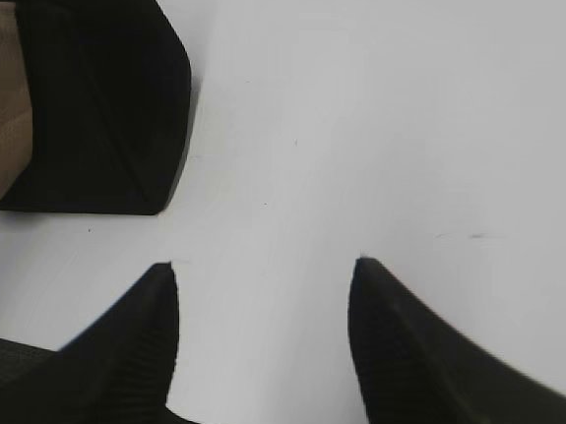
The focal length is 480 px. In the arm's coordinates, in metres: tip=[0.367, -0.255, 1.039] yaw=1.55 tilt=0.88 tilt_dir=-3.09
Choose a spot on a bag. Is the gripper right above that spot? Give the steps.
Bag: at (104, 59)
Where the gripper would land: (289, 389)
Offset right in the picture ≈ -0.110 m
Offset up in the picture ≈ 0.191 m
Picture right, in the arm's axes = (cos(yaw), sin(yaw)) = (cos(1.55), sin(1.55)) = (0.021, 1.000)
Picture up, in the arm's axes = (-sin(yaw), cos(yaw)) = (-1.000, 0.021)
Move = offset right * picture right + offset up * picture up = -0.110 * (0.021, 1.000) + 0.191 * (-1.000, 0.021) = (-0.193, -0.106) m
Target = tip + move = (0.367, -0.255) + (-0.193, -0.106) = (0.174, -0.361) m
Distance to move = sqrt((-0.193)^2 + (-0.106)^2) = 0.220 m
Lined up (within 0.02 m)? 0.220 >= 0.02, so no
